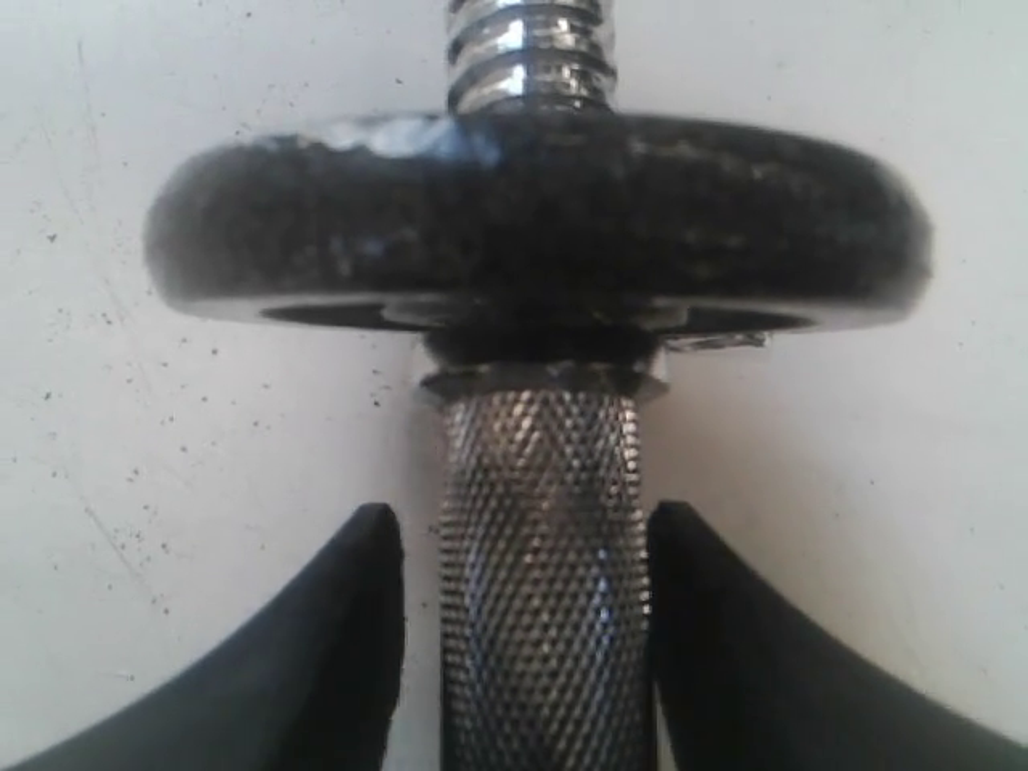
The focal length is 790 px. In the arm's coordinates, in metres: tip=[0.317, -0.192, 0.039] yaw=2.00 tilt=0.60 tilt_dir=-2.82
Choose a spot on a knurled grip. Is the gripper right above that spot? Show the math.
Knurled grip: at (545, 546)
Where the gripper would land: (522, 560)
Error right in the picture ≈ -0.002 m
Error up in the picture ≈ 0.003 m
Picture right, in the arm's axes = (cos(yaw), sin(yaw)) = (cos(2.00), sin(2.00)) = (-0.416, 0.909)
Picture up, in the arm's axes = (-sin(yaw), cos(yaw)) = (-0.909, -0.416)
Move = error right * picture right + error up * picture up = -0.002 * (-0.416, 0.909) + 0.003 * (-0.909, -0.416) = (-0.002, -0.003) m
Target = tip + move = (0.317, -0.192) + (-0.002, -0.003) = (0.315, -0.195) m
Length of the move = sqrt((-0.002)^2 + (-0.003)^2) = 0.004 m
Lined up (within 0.02 m)? 0.004 < 0.02, so yes
